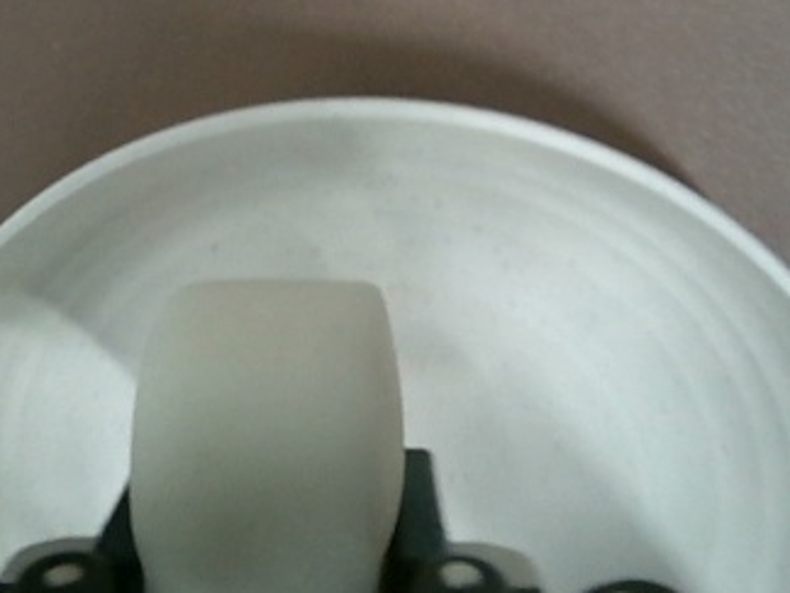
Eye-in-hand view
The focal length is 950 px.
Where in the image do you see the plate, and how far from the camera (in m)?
(632, 318), 0.177 meters
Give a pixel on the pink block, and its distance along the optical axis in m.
no pink block visible
